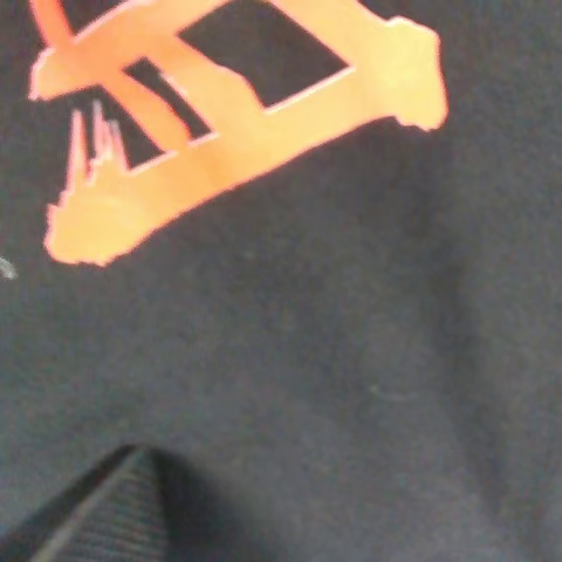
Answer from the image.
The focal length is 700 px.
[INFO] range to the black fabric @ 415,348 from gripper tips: 2.2 centimetres
